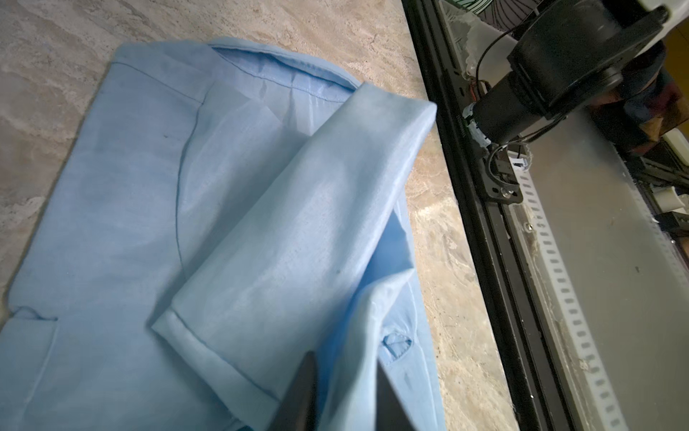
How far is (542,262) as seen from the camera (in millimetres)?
287

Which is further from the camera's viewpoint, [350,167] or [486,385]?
[486,385]

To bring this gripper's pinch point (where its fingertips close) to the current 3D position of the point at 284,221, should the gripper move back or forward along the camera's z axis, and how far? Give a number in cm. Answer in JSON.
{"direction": "forward", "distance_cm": 2.1}

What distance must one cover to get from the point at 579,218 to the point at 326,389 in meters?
0.469

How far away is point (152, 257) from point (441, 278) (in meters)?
0.222

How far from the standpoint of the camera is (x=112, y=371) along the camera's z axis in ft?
0.350

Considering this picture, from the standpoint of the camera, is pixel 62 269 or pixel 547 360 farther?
pixel 547 360

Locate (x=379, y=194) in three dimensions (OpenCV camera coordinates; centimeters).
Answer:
(2.0, -1.2, 11.8)

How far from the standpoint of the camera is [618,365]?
277 millimetres

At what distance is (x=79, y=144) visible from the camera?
0.464 feet

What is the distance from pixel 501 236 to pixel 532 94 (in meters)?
0.144

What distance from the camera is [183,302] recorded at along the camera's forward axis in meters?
0.110

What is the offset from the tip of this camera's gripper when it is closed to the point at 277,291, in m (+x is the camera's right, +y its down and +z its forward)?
(-0.027, -0.021, 0.015)

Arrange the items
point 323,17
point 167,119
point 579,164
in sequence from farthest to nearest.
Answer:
point 579,164 > point 323,17 > point 167,119

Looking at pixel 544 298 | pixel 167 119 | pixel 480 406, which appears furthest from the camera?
pixel 544 298

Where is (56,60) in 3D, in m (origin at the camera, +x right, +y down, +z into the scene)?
(-0.194, -0.103, 0.165)

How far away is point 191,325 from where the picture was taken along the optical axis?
107 millimetres

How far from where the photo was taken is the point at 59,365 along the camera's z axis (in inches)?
4.01

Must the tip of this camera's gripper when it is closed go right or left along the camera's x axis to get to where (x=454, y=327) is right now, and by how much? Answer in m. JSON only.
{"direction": "right", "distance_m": 0.102}

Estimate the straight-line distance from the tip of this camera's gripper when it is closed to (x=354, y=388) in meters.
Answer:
0.025

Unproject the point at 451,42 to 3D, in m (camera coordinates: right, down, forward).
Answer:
(0.186, -0.275, 0.399)

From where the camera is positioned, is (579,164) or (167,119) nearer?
(167,119)

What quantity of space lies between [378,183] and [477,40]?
0.479 metres

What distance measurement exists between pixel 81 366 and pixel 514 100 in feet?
1.292

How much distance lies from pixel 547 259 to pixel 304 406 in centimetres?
35.0

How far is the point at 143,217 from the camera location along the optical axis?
0.138m

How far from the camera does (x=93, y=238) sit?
125mm
